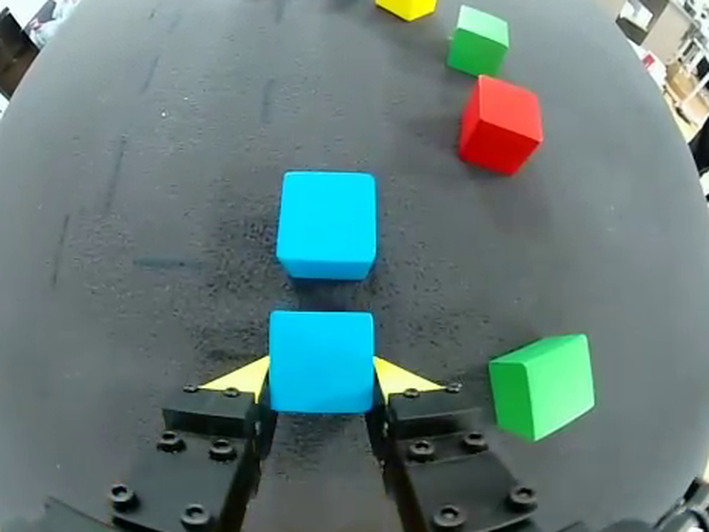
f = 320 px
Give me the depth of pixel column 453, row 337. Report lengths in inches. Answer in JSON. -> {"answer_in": 4.8}
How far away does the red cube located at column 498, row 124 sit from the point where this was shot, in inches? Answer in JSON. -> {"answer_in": 4.4}
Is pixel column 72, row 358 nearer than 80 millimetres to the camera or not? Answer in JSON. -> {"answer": false}
